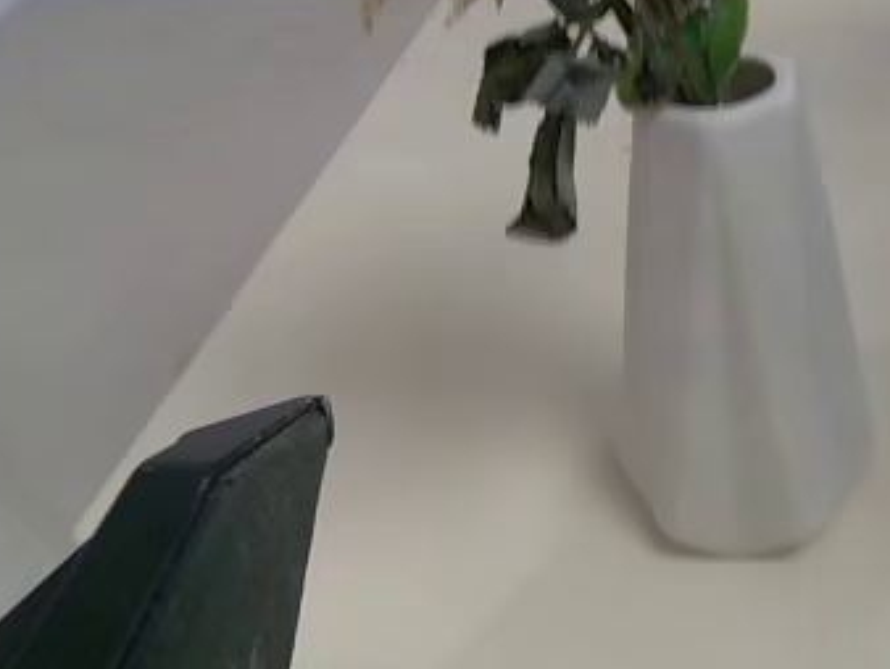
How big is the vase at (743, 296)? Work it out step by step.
Real span ≈ 13.8 cm
Endpoints: (743, 67), (743, 554)
Apparent span = 554 - 67 = 487 px
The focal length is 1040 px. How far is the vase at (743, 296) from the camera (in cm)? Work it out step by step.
Distance from the camera = focal length · real span / apparent span = 1040 · 13.8 / 487 = 29.5 cm
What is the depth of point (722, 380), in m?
0.284
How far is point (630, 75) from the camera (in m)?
0.261
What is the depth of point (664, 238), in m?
0.274
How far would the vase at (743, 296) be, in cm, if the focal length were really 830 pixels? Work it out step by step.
Distance from the camera = focal length · real span / apparent span = 830 · 13.8 / 487 = 23.5 cm
